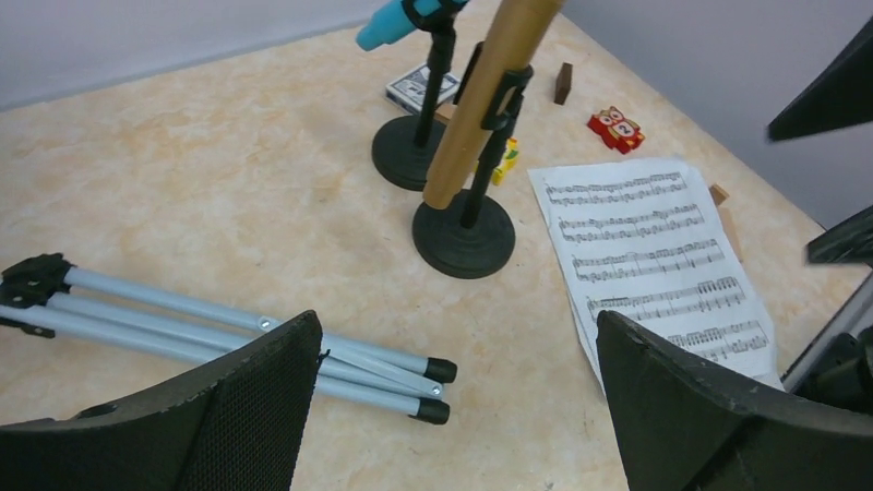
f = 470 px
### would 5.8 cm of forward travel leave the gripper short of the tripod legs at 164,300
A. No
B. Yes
B. Yes

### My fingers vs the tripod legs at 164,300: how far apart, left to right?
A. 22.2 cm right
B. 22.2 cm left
B. 22.2 cm left

